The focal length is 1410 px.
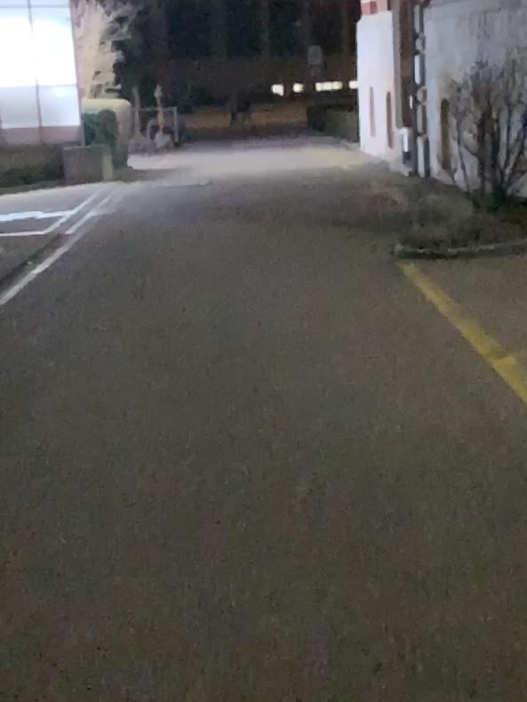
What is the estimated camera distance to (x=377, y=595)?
13.7ft

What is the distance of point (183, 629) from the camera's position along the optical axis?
4040mm

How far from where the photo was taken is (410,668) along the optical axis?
3642 millimetres

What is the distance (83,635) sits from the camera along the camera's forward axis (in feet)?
13.3

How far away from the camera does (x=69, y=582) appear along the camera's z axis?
14.7ft
